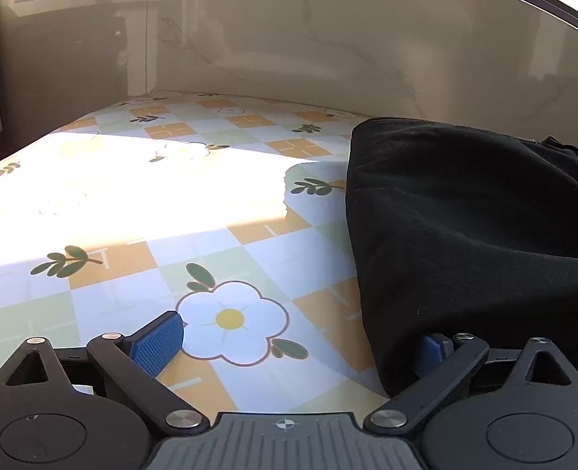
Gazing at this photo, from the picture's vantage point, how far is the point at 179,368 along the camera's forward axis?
14.7 centimetres

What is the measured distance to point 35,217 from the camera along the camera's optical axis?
0.742ft

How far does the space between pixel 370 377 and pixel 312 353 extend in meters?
0.031

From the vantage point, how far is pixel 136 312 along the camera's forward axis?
169mm

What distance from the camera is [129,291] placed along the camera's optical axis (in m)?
0.181

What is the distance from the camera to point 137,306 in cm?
17.3

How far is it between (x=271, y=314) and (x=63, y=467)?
0.479 ft

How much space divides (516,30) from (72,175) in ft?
2.274

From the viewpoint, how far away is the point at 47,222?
223 millimetres

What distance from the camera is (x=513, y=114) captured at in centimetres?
51.5

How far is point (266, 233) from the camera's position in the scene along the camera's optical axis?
0.245 m

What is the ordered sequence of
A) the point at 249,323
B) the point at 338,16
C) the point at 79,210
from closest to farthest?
the point at 249,323 < the point at 79,210 < the point at 338,16

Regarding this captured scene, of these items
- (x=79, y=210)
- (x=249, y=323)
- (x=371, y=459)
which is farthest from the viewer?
(x=79, y=210)

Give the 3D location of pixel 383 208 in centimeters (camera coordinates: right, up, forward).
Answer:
(5.2, 1.4, 18.4)

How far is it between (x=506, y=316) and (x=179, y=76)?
0.633 meters

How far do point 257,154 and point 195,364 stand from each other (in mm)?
261

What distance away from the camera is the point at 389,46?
506mm

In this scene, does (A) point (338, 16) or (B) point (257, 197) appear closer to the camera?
(B) point (257, 197)

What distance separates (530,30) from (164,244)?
25.84 inches

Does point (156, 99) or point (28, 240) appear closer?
point (28, 240)

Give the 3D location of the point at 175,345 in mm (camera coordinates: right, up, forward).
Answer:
(-49, -48, 140)

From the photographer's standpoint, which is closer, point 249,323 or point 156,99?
point 249,323

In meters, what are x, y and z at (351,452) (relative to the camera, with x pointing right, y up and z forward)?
(0.011, -0.038, 0.050)
